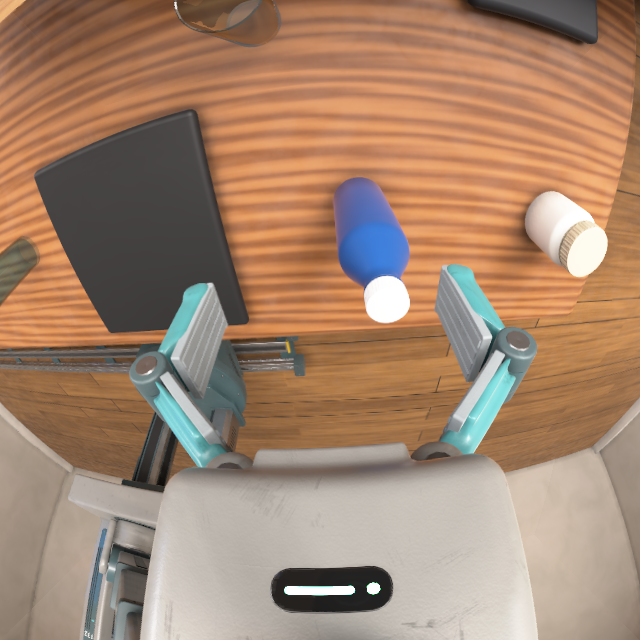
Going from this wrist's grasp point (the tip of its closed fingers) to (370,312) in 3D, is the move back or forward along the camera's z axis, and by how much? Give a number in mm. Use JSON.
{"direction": "forward", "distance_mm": 91}

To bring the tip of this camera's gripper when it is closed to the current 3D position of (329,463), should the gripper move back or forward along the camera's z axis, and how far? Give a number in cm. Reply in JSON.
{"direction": "back", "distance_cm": 7.7}

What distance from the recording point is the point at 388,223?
0.259 m

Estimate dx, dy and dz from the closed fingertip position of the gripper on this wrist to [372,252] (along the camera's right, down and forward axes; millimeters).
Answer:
(38, -42, 110)

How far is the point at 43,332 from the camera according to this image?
554mm

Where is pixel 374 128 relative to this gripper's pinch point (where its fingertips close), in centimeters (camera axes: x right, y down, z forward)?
(6.1, -21.6, 18.9)

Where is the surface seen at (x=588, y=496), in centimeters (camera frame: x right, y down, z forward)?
(261.1, 171.6, 194.9)

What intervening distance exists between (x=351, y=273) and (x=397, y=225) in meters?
0.062

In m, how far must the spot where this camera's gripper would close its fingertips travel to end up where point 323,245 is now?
0.312

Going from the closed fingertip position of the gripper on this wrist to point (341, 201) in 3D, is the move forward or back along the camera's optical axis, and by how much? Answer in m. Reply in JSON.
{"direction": "forward", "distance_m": 0.192}

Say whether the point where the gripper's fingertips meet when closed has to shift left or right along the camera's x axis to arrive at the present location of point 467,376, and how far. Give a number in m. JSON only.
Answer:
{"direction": "right", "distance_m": 0.050}

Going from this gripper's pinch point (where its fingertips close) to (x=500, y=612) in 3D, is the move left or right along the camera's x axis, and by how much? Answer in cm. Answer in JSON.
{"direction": "right", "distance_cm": 2.5}

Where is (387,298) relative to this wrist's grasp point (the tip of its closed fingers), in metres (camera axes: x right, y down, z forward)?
(0.044, -0.004, 0.083)

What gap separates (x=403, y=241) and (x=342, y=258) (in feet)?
0.181

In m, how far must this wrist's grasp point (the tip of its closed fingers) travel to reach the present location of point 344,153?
0.286

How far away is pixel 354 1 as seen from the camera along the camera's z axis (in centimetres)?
21.9

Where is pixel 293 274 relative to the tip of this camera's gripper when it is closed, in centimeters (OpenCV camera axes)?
(-4.3, -5.6, 33.0)

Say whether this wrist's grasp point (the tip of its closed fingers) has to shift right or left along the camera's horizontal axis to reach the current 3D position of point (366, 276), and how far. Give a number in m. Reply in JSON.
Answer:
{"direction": "right", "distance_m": 0.033}

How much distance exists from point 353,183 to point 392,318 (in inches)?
7.75

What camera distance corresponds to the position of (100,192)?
343 millimetres
